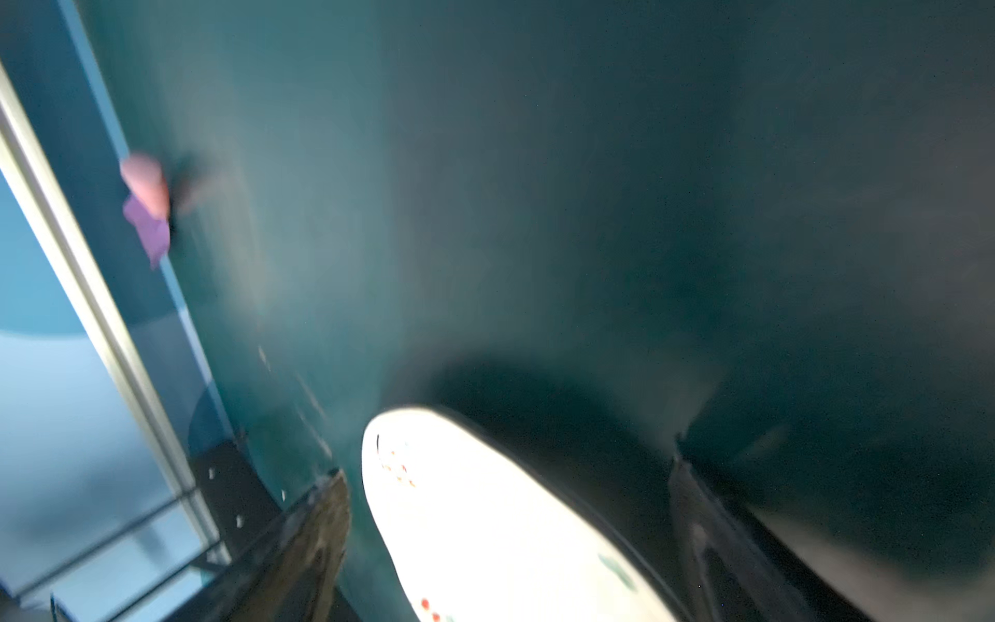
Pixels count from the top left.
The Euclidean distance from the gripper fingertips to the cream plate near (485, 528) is 0.084 m.
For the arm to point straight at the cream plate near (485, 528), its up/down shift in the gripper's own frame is 0.076 m down.
